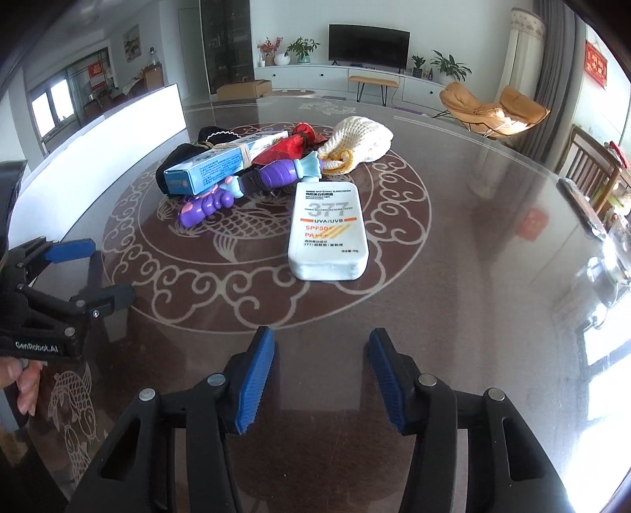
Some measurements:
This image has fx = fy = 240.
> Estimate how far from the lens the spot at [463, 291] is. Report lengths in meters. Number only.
0.145
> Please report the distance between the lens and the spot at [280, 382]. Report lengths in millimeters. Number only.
114
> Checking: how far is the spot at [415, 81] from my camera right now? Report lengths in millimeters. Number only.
1752
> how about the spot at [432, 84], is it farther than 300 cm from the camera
no
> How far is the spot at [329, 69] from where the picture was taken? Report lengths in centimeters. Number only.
194.5
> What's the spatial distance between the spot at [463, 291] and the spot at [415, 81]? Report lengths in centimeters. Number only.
266.2
